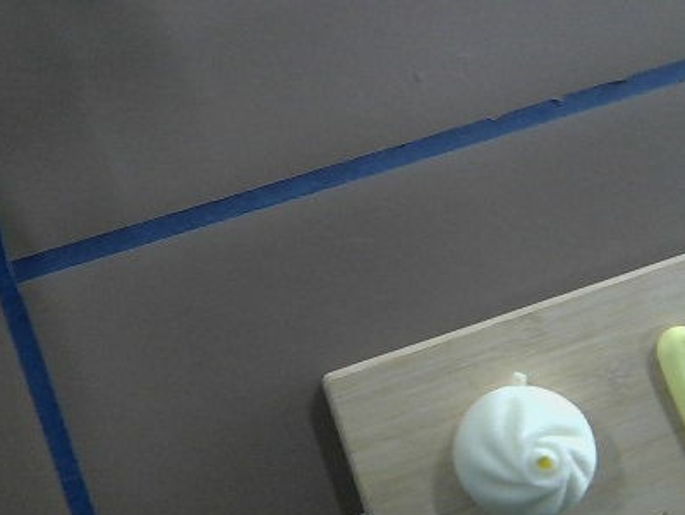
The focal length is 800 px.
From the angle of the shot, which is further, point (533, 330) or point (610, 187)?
point (610, 187)

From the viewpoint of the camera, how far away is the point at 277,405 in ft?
1.15

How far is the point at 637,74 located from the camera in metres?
0.38

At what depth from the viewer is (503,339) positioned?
345 millimetres

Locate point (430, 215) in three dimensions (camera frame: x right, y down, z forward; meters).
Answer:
(0.040, -0.019, 0.366)

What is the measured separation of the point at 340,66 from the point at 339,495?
0.19 meters

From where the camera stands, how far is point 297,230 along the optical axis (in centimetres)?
36.0

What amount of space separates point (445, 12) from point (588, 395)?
0.19m

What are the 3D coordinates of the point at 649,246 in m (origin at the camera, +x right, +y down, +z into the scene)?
(0.144, -0.005, 0.375)

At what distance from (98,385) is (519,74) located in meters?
0.24

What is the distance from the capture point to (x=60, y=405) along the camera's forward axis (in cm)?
34.2

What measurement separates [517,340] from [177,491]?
0.16 m

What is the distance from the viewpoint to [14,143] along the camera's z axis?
0.35 m

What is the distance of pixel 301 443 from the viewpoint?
0.35 metres

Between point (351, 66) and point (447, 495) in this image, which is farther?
point (351, 66)

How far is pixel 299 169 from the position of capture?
0.36 meters

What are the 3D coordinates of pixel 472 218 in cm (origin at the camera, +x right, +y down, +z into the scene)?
(6.0, -1.8, 36.8)

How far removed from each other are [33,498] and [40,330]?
0.236 ft

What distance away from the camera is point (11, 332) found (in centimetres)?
34.4

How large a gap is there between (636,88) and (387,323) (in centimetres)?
16.4
